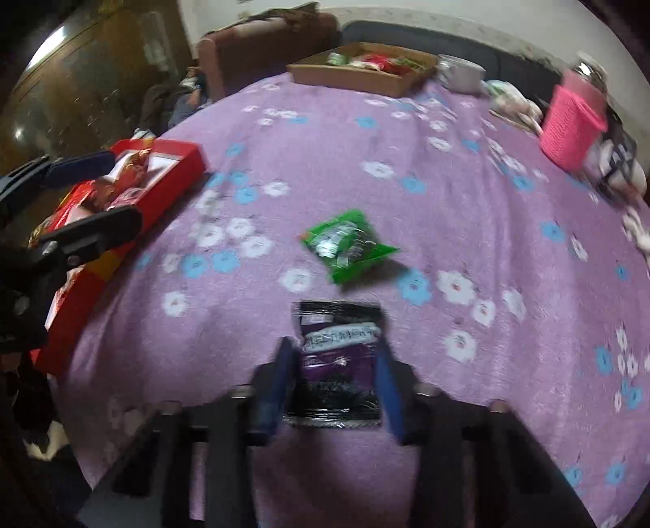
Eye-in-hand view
please estimate depth for the spot at pixel (518, 322)
Roughly is fine.
12 centimetres.
quick q: the spot at pixel (478, 118) under 40 centimetres from the cam?
Yes.
Give the depth of the spot at pixel (290, 269) relative to the camera. Roughly is fine.
15 centimetres.
Camera distance of the spot at pixel (367, 378)? Roughly is fine.
11 centimetres.
Which lies at a shorter distance from the camera: the spot at pixel (139, 169) or the spot at pixel (365, 369)?
The spot at pixel (365, 369).
